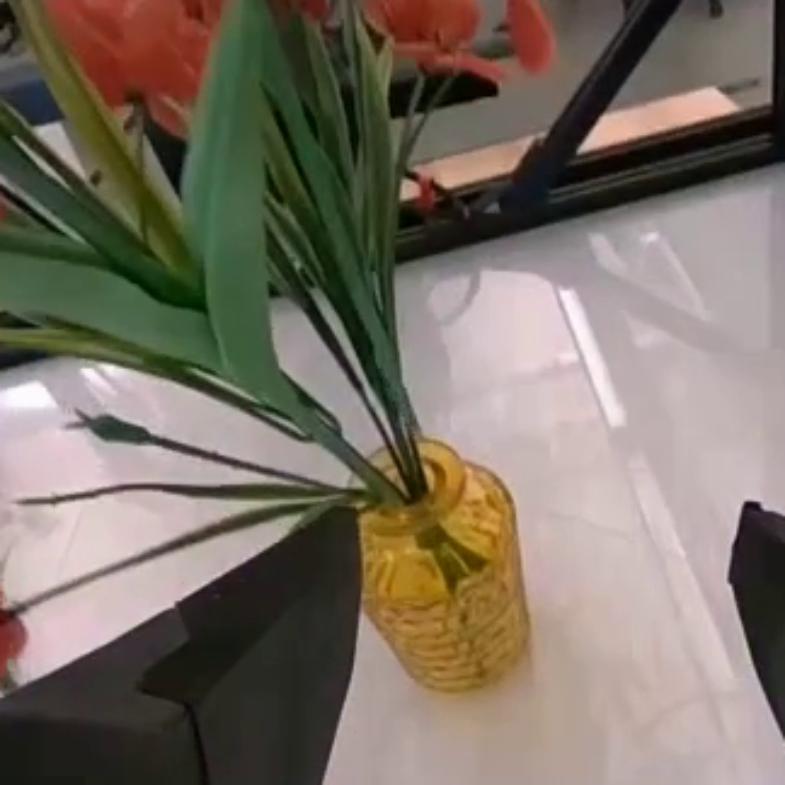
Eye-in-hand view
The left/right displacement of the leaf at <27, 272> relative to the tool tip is 0.094 meters left.
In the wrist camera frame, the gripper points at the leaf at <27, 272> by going up.
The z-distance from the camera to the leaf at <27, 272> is 0.144 meters.
